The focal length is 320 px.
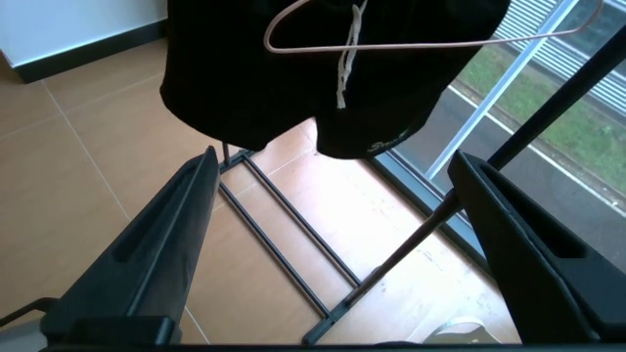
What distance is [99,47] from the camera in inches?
64.11

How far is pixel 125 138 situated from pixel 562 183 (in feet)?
5.567

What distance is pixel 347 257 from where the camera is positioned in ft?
3.947

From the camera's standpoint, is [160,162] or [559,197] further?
[160,162]

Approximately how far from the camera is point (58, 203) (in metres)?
1.164

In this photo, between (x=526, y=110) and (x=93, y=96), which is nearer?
(x=526, y=110)

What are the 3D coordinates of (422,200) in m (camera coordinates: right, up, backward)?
(0.461, -0.101, -1.318)

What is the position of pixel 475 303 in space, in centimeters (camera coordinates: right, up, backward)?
(60.0, -46.3, -114.6)

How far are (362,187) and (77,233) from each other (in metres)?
1.090

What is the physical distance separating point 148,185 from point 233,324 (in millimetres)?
660

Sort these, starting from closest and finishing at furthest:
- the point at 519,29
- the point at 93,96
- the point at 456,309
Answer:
the point at 519,29, the point at 456,309, the point at 93,96

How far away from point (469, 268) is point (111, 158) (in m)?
1.526

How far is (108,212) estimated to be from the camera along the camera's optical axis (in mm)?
1187

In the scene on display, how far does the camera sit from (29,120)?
1.362 m

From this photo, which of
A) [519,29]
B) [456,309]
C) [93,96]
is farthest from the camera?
[93,96]

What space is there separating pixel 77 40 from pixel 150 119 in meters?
0.593

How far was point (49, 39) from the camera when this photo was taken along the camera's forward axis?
148.3cm

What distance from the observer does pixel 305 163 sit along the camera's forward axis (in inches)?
55.05

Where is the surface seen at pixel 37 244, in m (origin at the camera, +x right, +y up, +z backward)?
(-0.941, -0.236, -1.077)

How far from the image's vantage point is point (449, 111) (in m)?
1.149

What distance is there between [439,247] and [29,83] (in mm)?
1986

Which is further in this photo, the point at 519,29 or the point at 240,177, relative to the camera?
the point at 240,177

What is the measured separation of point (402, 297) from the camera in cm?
114.4
